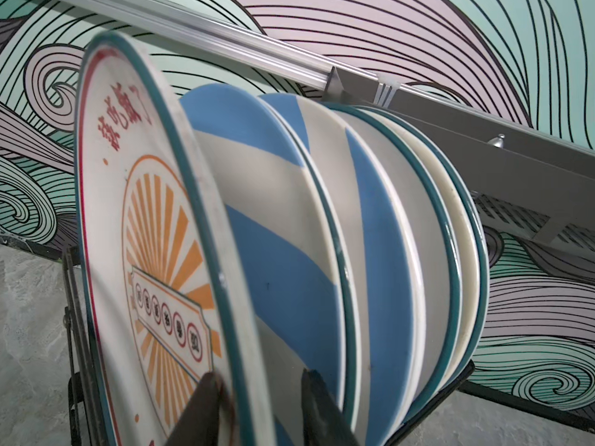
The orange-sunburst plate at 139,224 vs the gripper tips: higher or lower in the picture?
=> The orange-sunburst plate at 139,224 is higher in the picture.
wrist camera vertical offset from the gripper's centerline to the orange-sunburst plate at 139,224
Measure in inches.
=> 0.5 inches up in the tool frame.
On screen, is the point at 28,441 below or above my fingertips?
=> In the picture, the point at 28,441 is below the fingertips.
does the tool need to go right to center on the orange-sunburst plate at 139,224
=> No
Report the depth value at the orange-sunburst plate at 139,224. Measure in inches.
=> Approximately 6.0 inches.
